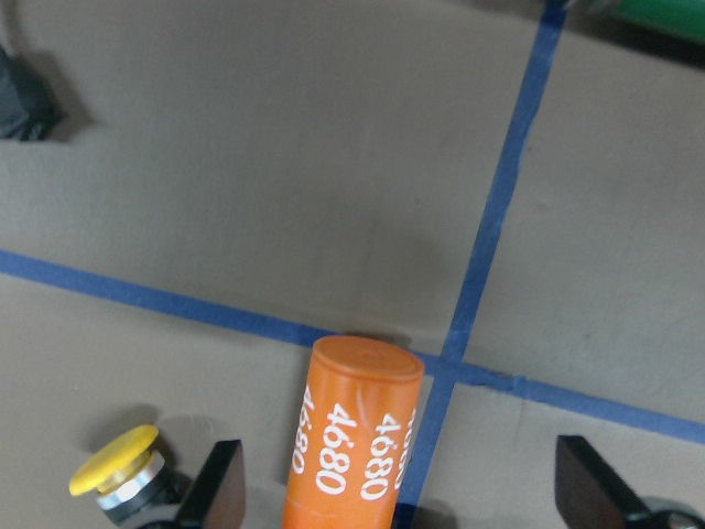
how far sideways is the yellow button at pixel (121,456) from the tool tip
I need it in centimetres. Answer in a sentence.
=> Taken left-right from the claw, the yellow button at pixel (121,456) is located 10.2 centimetres left.
wrist cam: the yellow button at pixel (121,456) above or below the jaws' center line, how far
I need it in centimetres. Answer in a sentence.
=> In the gripper frame, the vertical correction needed to align with the yellow button at pixel (121,456) is 2.0 centimetres down.
How far forward must the end effector still travel before its fingertips come level with the yellow button at pixel (121,456)? I need it in centimetres. Answer in a sentence.
=> Looking down the gripper's axis, the fingertips are behind the yellow button at pixel (121,456) by 3.3 centimetres.
